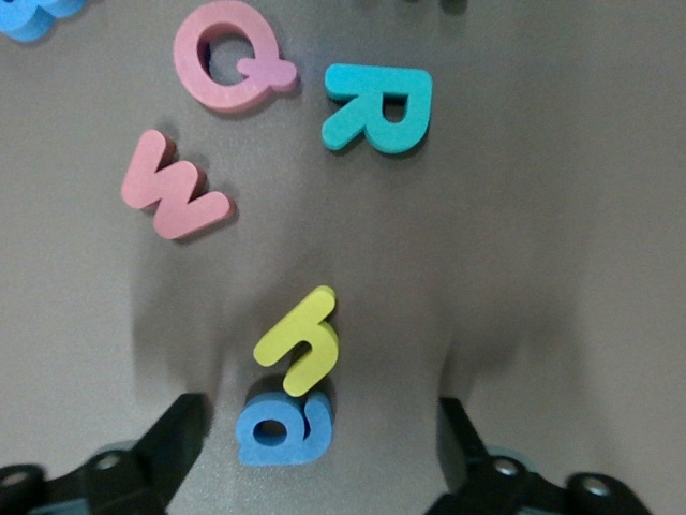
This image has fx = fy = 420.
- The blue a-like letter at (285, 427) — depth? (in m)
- 0.148 m.
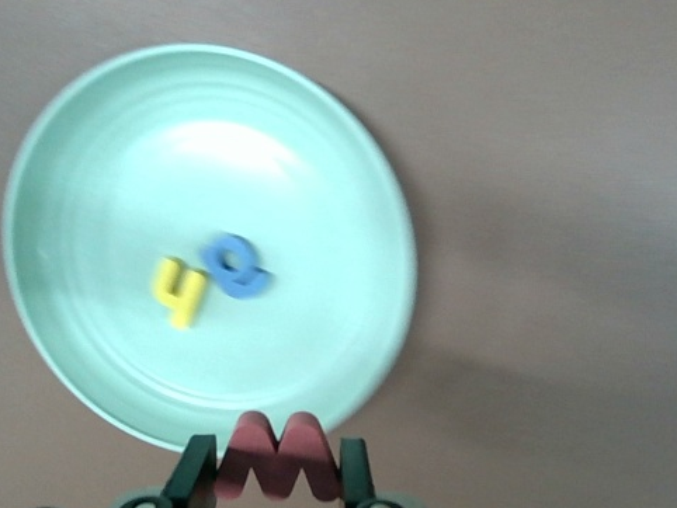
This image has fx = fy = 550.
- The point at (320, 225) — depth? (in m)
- 0.264 m.
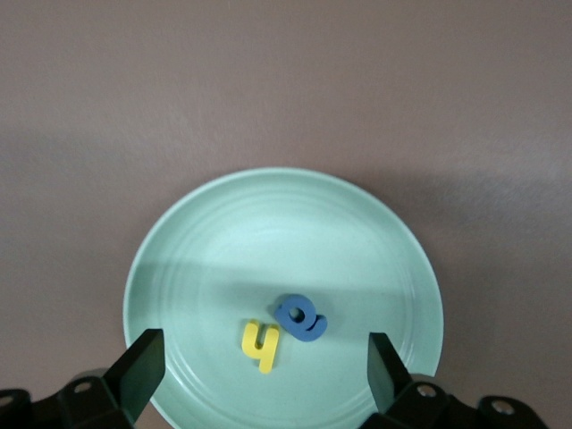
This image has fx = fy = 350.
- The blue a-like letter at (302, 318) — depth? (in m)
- 0.235 m.
